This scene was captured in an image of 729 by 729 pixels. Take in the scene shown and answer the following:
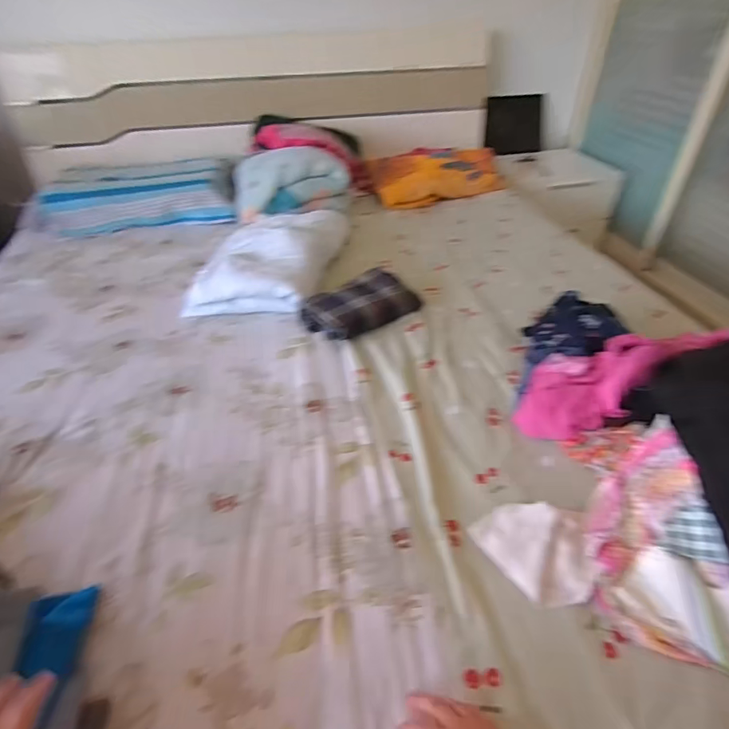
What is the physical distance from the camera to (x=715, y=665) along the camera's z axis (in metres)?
0.531

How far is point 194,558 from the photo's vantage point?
651 millimetres

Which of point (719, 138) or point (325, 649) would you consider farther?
point (719, 138)

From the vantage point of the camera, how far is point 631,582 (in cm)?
58.9

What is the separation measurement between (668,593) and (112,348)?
45.39 inches

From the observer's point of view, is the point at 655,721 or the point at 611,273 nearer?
the point at 655,721

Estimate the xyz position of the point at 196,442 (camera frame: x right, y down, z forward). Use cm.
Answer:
(-29.7, 13.8, 80.8)

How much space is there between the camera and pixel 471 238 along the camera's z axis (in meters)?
1.441

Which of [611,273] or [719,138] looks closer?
[611,273]

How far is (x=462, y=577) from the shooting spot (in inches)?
24.35

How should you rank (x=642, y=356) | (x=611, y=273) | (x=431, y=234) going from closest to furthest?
(x=642, y=356) → (x=611, y=273) → (x=431, y=234)

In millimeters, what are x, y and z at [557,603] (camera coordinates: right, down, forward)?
(248, 306, 586)

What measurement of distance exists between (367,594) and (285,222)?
1135 mm

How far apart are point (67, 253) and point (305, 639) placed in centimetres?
127.0

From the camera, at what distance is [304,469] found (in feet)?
2.499

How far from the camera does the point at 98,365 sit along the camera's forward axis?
1.021 meters

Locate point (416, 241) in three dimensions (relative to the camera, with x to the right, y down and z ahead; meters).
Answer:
(0.166, -0.391, 1.450)

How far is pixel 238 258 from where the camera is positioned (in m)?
1.133

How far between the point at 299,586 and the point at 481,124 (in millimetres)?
2128

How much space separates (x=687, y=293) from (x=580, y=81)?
1138mm

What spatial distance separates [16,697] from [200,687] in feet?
0.678

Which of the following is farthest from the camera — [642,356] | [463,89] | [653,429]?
[463,89]

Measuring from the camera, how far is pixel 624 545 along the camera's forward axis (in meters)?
0.623
